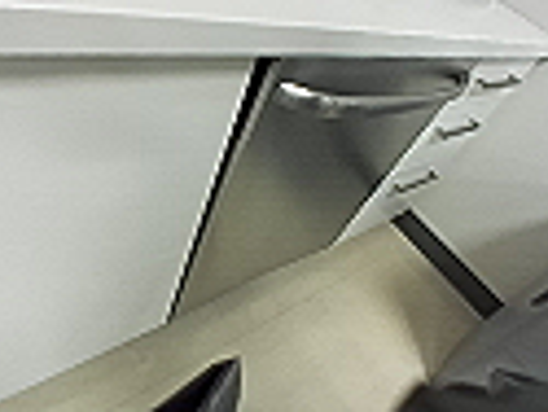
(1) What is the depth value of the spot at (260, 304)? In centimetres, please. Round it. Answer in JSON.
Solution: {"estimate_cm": 123}
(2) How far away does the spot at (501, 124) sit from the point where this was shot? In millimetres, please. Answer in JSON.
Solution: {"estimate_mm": 1316}
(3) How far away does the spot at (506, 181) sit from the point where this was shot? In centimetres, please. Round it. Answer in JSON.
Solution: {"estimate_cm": 135}
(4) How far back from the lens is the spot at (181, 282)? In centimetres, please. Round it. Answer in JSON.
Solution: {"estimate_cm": 90}
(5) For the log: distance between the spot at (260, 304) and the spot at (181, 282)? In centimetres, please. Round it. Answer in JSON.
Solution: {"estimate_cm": 39}
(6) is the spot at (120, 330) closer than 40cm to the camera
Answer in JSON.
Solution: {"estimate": false}
